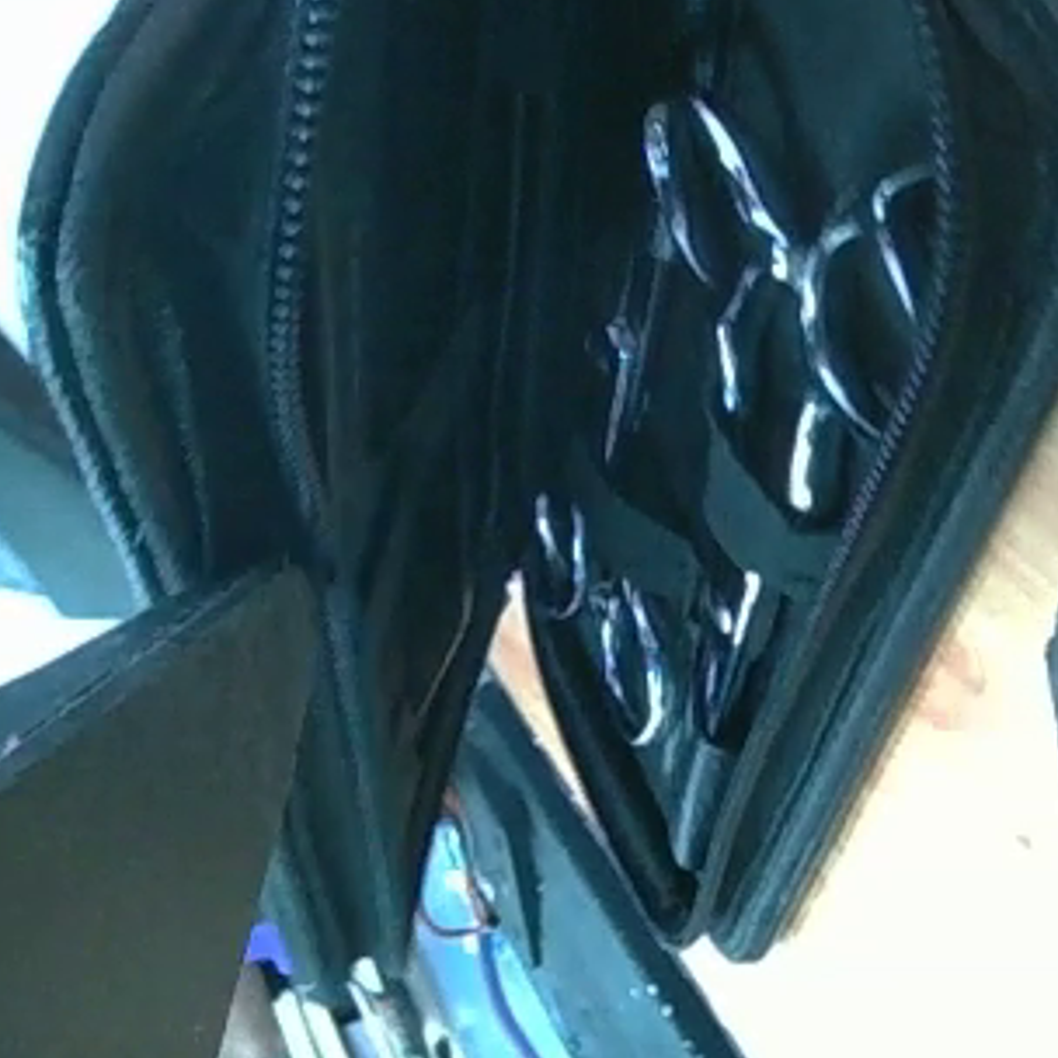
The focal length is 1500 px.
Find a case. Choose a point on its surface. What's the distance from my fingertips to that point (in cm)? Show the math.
Where the fingertips would meet: pixel (677, 597), depth ≈ 14.9 cm
Case: pixel (593, 196), depth ≈ 18.1 cm
Forward = object depth - fingertip depth = 18.1 - 14.9 = 3.2 cm
Right of the fingertips ≈ -1.1 cm
Down from the fingertips ≈ -4.5 cm
Distance = √(forward² + right² + down²) = √(3.2² + (-1.1)² + (-4.5)²) = 5.6 cm
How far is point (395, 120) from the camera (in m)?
0.152
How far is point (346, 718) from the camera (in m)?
0.166
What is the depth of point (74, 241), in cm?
12.4
